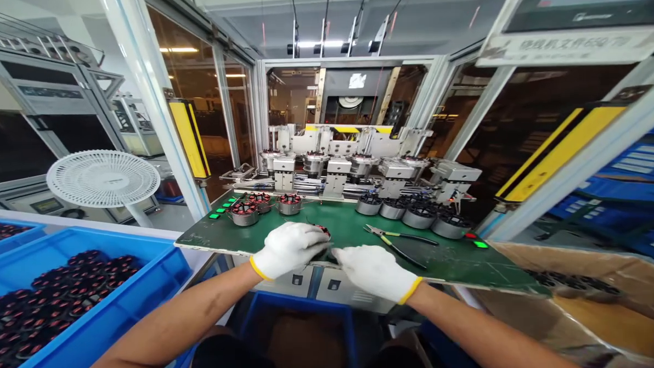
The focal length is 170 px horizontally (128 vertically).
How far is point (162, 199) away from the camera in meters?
1.69

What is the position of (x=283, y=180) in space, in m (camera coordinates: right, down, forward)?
(-0.136, -0.015, 0.509)

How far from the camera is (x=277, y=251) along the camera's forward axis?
256 mm

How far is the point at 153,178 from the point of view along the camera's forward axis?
0.58m

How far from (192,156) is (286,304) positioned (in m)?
0.95

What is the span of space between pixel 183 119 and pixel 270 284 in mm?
982

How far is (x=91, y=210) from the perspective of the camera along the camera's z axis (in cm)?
98.6

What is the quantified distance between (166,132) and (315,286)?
3.214 ft

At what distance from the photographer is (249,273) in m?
0.24

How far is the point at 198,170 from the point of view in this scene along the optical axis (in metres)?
0.43

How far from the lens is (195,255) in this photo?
20.00 inches

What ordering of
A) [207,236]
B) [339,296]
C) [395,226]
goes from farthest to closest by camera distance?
[339,296], [395,226], [207,236]

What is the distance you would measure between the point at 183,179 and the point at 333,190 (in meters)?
0.46

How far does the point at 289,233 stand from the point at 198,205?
43.0 cm

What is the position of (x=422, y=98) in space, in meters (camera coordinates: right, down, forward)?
(0.468, -0.581, 1.025)

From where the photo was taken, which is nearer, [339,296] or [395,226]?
[395,226]

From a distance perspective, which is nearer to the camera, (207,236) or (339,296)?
(207,236)

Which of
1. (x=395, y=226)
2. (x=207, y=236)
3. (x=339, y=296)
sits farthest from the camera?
(x=339, y=296)

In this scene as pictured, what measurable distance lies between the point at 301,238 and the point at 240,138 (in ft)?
11.15

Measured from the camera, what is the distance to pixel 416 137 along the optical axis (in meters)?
0.69

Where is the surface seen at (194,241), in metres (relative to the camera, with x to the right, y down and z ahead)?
(-0.298, 0.174, 0.331)

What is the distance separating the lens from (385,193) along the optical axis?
545mm
